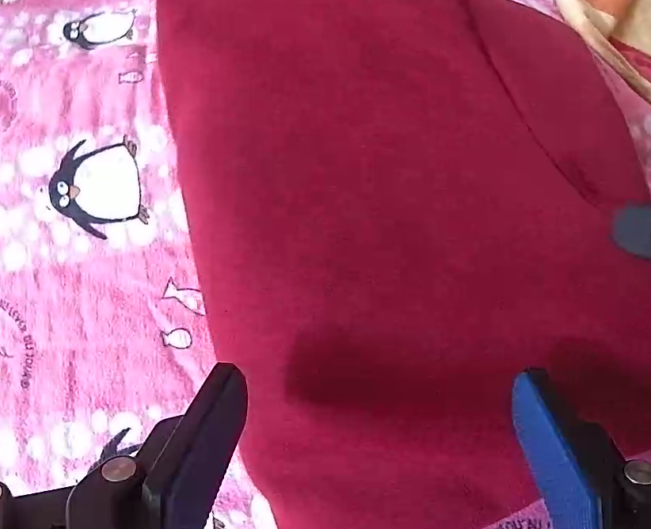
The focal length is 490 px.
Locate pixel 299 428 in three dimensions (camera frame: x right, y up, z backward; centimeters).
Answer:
(-0.8, -4.8, -13.7)

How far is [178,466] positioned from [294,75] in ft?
0.44

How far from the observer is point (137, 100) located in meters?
0.22

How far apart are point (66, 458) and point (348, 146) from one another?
167 mm

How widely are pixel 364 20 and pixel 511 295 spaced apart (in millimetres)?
116

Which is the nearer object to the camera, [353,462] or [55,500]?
[55,500]

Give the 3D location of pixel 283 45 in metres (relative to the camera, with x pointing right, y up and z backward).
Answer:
(-0.017, 0.081, -0.169)

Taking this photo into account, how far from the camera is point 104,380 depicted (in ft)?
0.62

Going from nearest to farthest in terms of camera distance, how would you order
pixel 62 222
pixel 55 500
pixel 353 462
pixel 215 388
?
pixel 55 500 → pixel 215 388 → pixel 353 462 → pixel 62 222

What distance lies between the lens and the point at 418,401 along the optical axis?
13.3 centimetres

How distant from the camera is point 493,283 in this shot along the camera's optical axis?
143mm

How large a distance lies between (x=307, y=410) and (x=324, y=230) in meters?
0.05

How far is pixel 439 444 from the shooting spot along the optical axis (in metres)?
0.13

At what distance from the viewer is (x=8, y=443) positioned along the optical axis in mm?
172

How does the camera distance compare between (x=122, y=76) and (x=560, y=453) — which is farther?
(x=122, y=76)

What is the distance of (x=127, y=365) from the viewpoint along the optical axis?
194 millimetres

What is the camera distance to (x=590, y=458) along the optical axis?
0.07 metres

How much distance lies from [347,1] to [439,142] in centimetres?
7.1

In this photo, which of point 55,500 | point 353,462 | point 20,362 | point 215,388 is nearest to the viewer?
point 55,500

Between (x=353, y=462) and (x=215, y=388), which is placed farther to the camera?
(x=353, y=462)

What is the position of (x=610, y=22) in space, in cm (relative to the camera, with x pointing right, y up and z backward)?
(24.2, 21.3, -33.4)

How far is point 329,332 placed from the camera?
140 mm
